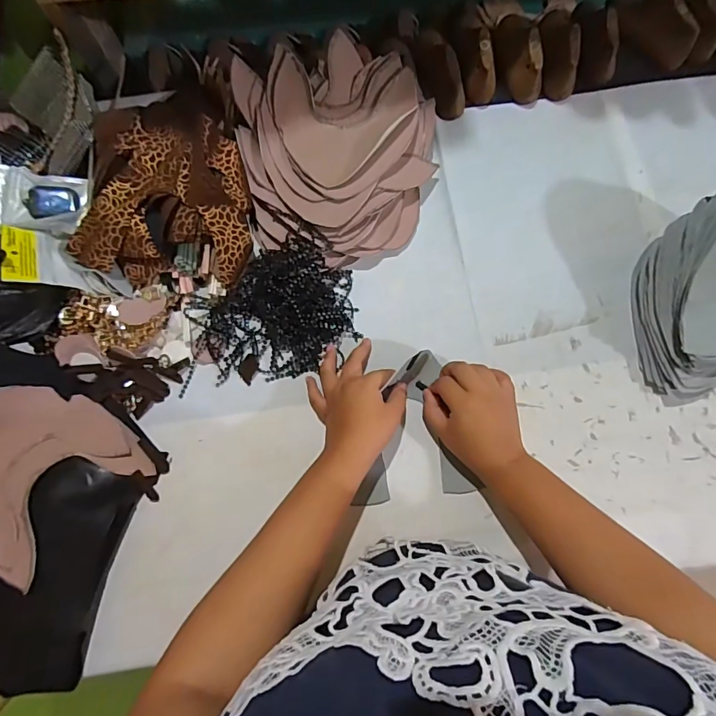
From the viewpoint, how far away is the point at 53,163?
51.5 centimetres

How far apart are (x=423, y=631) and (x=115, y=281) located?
45.9 centimetres

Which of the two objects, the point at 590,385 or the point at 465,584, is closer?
the point at 465,584

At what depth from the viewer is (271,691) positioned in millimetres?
184

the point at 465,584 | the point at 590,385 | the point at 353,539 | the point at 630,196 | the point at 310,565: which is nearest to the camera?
the point at 465,584

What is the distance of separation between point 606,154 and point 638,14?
19.8 cm

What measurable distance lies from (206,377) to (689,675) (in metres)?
0.45

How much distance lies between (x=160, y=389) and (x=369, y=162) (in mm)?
344

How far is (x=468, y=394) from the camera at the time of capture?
0.41 meters

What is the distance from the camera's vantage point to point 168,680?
0.898ft

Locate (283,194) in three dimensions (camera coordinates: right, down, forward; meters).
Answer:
(-0.087, -0.190, 0.511)

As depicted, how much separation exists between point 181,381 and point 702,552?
1.830 feet

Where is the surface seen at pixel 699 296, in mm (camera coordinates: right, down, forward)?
(332, -60, 427)

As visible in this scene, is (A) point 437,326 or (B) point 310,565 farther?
(A) point 437,326

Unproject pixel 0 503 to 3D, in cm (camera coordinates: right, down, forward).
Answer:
(-35.1, 14.3, 43.1)

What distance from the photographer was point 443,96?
1.857ft

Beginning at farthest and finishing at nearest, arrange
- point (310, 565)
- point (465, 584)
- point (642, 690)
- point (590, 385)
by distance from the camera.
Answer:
point (590, 385)
point (310, 565)
point (465, 584)
point (642, 690)

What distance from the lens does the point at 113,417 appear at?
46.7 centimetres

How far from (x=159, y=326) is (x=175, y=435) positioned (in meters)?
0.12

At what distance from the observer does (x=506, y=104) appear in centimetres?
58.4

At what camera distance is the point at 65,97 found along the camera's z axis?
504mm

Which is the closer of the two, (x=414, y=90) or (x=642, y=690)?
(x=642, y=690)

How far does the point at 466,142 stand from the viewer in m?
0.57
